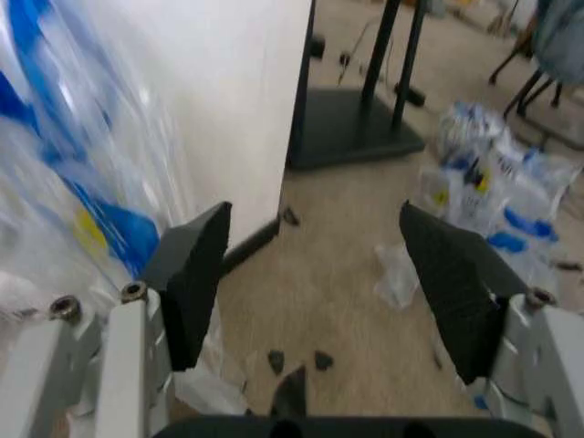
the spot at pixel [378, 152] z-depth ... 121 centimetres
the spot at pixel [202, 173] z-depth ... 55 centimetres
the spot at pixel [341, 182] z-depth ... 110 centimetres
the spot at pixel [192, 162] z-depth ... 52 centimetres
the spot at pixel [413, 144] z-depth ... 129 centimetres
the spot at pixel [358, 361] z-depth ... 67 centimetres
